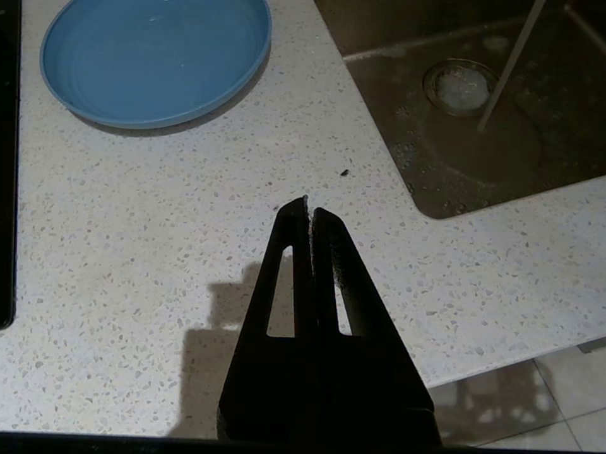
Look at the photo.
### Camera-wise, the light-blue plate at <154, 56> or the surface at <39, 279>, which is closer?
The surface at <39, 279>.

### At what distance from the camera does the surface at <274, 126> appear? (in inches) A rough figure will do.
Its depth is about 13 inches.

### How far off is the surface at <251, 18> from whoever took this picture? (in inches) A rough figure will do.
Roughly 15 inches.

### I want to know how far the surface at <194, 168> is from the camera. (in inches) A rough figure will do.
I'd say 12 inches.

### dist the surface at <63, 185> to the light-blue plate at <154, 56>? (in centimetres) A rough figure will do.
Roughly 15 centimetres.

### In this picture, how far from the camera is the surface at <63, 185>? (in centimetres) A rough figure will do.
Its depth is about 31 centimetres.

